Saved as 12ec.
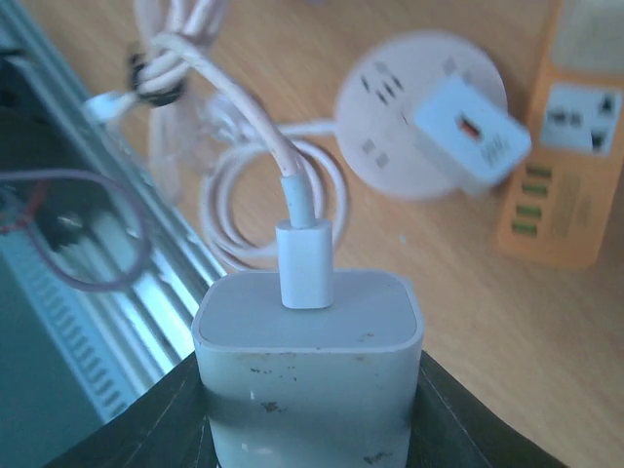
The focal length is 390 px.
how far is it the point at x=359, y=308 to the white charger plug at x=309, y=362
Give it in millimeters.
Taking depth into account, the point at x=359, y=308 and the white charger plug at x=309, y=362 are 15mm apart.
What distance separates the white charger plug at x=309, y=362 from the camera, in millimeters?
The white charger plug at x=309, y=362 sits 65mm from the camera.
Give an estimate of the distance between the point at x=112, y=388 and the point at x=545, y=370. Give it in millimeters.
The point at x=112, y=388 and the point at x=545, y=370 sit about 318mm from each other.
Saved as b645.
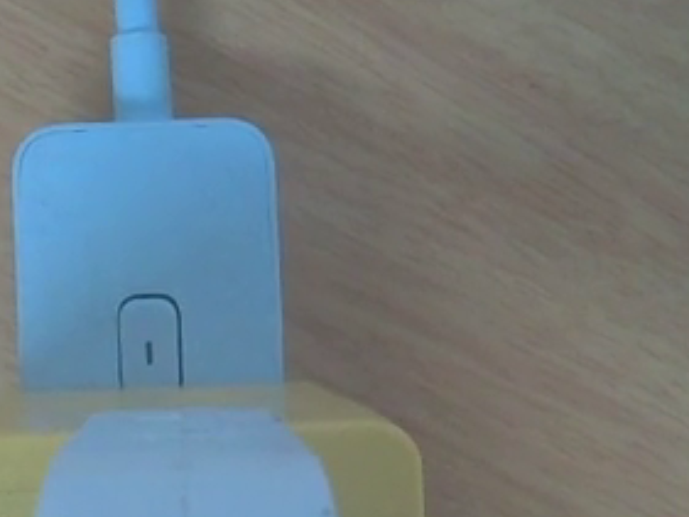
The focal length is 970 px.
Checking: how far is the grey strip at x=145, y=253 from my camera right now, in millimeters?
The camera sees the grey strip at x=145, y=253 at a depth of 155mm.
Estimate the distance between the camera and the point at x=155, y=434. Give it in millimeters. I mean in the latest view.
The point at x=155, y=434 sits 88mm from the camera.
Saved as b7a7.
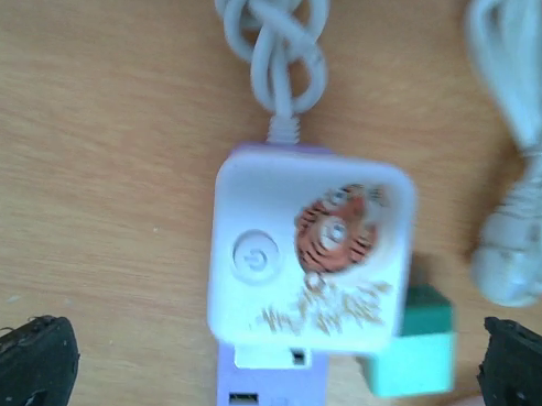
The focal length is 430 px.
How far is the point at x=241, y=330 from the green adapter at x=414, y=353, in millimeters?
The 3D distance between the point at x=241, y=330 and the green adapter at x=414, y=353 comes to 110mm.
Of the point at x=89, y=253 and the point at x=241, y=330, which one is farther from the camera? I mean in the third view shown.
Measured from the camera, the farther of the point at x=241, y=330 and the point at x=89, y=253 is the point at x=89, y=253.
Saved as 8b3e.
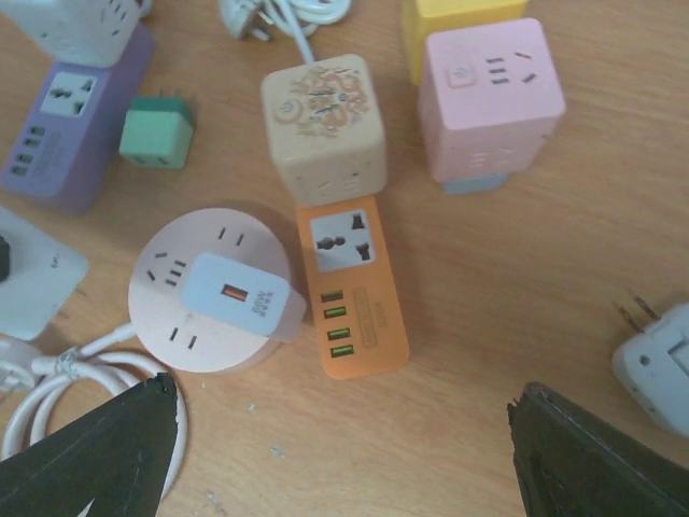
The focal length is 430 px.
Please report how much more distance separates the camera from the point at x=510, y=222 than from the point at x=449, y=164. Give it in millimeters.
Relative to the camera, the point at x=510, y=222 is deeper than the point at x=449, y=164 by 40mm.
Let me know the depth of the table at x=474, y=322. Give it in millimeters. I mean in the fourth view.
Relative to the camera, the table at x=474, y=322 sits at a depth of 260mm.
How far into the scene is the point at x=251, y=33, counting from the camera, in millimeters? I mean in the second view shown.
Measured from the camera, the point at x=251, y=33 is 189mm away.
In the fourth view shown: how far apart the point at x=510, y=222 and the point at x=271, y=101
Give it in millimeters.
A string stretched from the point at x=510, y=222 to the point at x=271, y=101 would measure 169mm.
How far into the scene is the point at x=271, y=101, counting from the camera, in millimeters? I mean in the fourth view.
Looking through the camera, the point at x=271, y=101 is about 213mm away.
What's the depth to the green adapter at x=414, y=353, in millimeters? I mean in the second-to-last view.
In camera coordinates, the green adapter at x=414, y=353 has a depth of 199mm.
